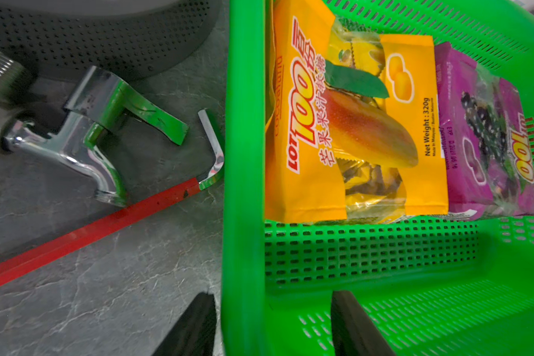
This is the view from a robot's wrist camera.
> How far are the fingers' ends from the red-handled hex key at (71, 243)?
Estimated at 121 millimetres.
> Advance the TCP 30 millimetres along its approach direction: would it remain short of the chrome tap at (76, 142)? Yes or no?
Yes
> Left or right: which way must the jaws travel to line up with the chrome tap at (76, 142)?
Hmm, left.
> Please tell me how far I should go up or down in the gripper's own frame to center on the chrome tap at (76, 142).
You need 34 millimetres up.
